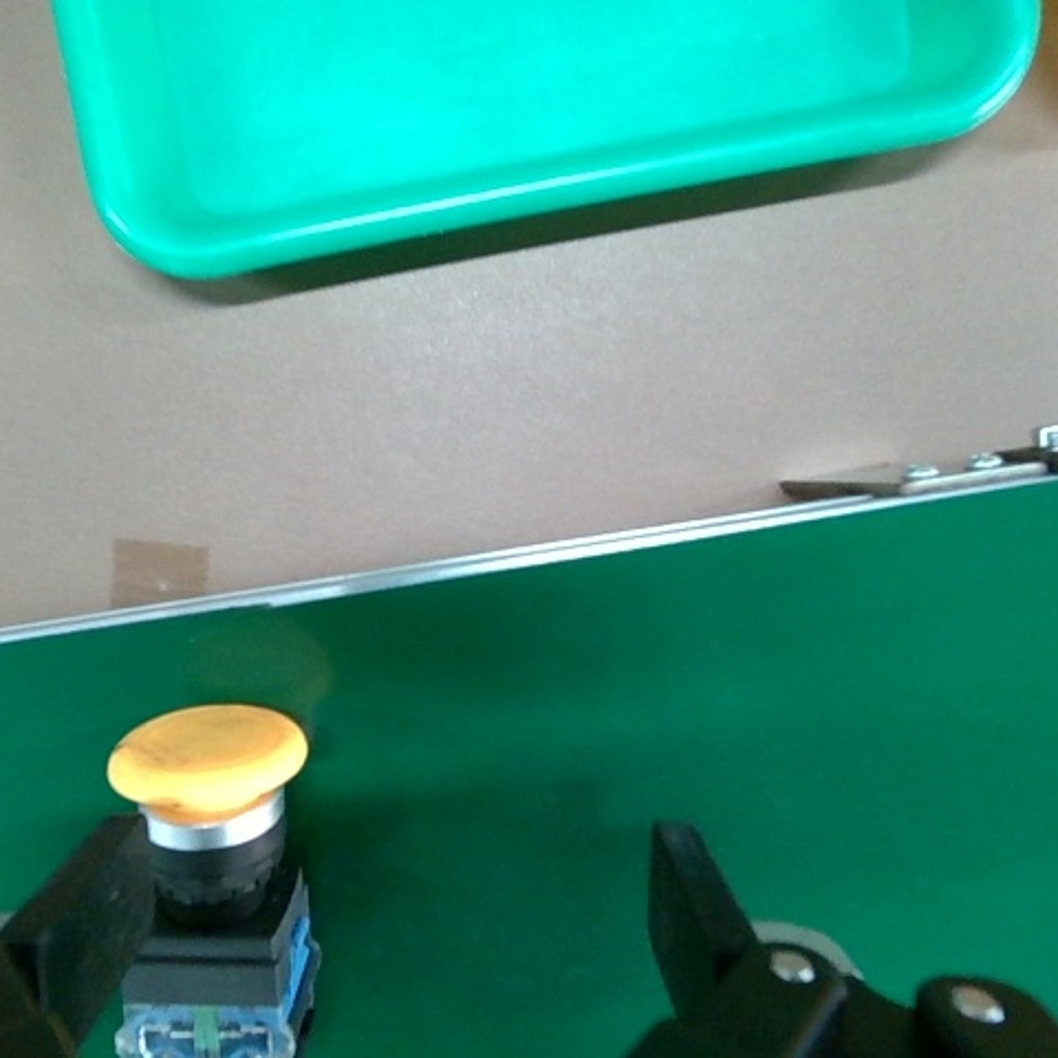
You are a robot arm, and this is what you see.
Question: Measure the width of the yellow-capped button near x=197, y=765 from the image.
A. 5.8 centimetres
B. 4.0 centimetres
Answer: B.

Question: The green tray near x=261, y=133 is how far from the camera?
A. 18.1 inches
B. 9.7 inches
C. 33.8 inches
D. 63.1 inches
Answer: B.

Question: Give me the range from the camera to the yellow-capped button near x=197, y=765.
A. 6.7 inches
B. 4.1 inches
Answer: A.

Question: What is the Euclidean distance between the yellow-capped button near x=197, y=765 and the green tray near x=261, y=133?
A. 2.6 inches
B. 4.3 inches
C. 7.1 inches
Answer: C.

